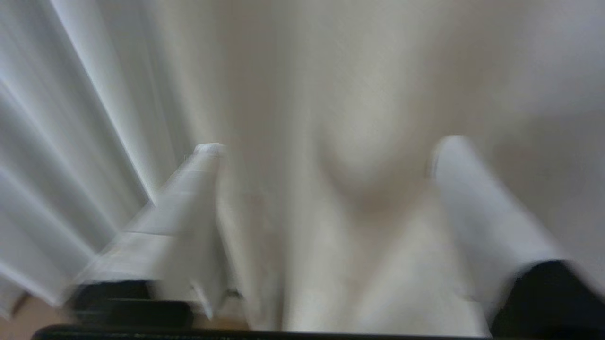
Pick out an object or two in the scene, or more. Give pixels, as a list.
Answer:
- curtains (359, 155)

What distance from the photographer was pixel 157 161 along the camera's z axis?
0.490 m
